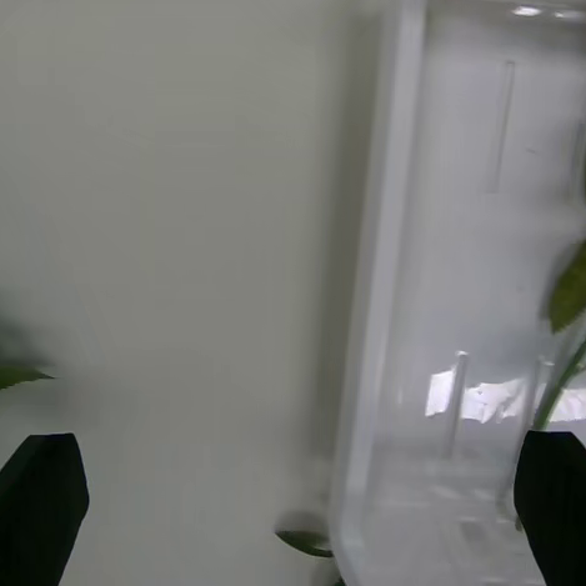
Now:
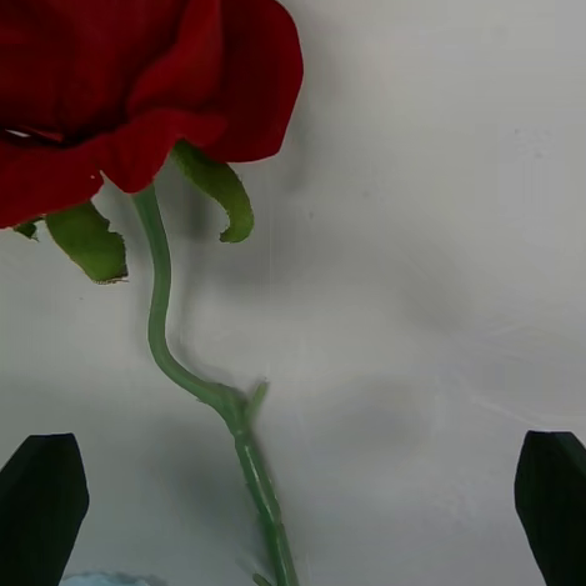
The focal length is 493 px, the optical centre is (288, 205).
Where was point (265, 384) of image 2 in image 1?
out of view
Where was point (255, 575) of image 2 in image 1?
out of view
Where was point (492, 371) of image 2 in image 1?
out of view
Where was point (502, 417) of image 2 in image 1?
out of view
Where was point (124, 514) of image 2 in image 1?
out of view
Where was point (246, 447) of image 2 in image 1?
out of view
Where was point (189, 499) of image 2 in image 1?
out of view
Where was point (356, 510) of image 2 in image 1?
out of view
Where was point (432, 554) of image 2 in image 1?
out of view
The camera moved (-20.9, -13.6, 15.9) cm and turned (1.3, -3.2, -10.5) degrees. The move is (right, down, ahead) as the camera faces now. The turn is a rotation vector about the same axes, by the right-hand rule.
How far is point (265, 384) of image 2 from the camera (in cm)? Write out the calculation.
In image 1: out of view, so can't triangulate
Depth by eye: about 13.4 cm
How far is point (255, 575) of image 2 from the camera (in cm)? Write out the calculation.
In image 1: out of view, so can't triangulate
Depth by eye: about 14.4 cm
